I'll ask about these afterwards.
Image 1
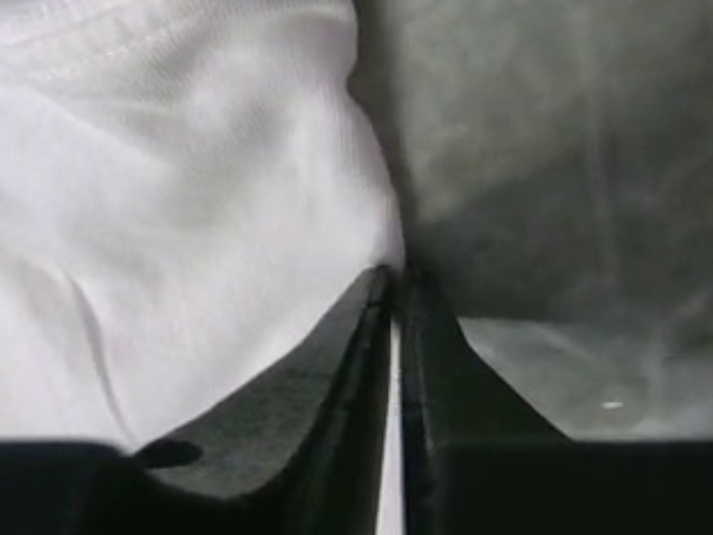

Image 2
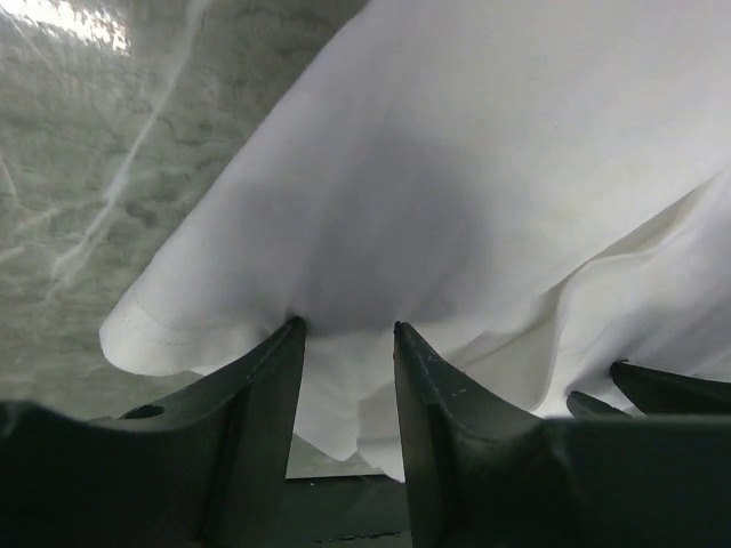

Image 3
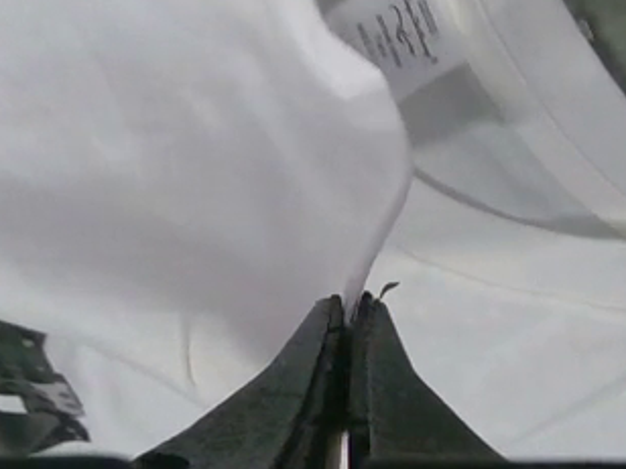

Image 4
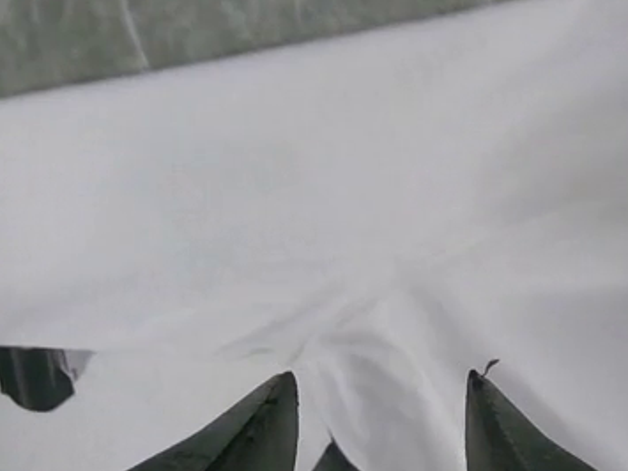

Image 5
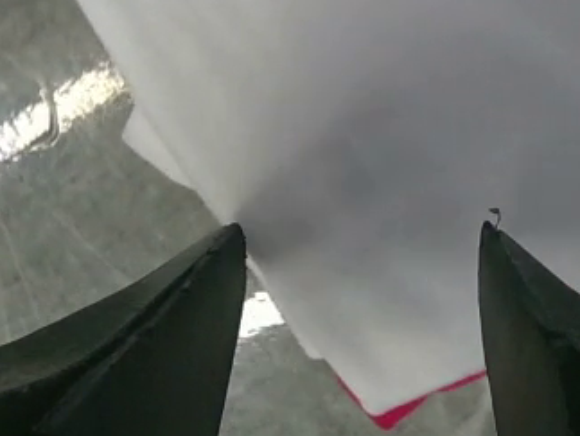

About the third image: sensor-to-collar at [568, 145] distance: 8.3 in
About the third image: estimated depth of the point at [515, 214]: 8.9 in
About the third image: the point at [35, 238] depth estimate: 10.4 in
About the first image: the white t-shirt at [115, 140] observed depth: 5.7 in
